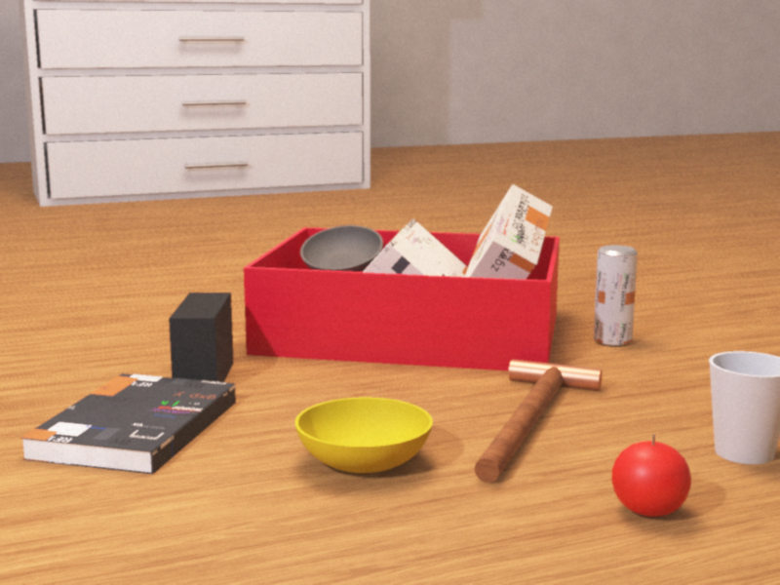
depth reading for the box at pixel x=511, y=238 (meters) = 1.4
range to the can at pixel x=615, y=295 (meters) = 1.4
the bowl at pixel x=364, y=430 camera distance (meters) = 1.1
true distance the can at pixel x=615, y=295 to the bowl at pixel x=364, y=430 (meters) = 0.5
nearer to lens (pixel x=402, y=254 / the book at pixel x=130, y=423) = book at pixel x=130, y=423
further back: pixel x=621, y=479 or pixel x=247, y=340 = pixel x=247, y=340
pixel x=664, y=146 camera distance (meters) = 4.0
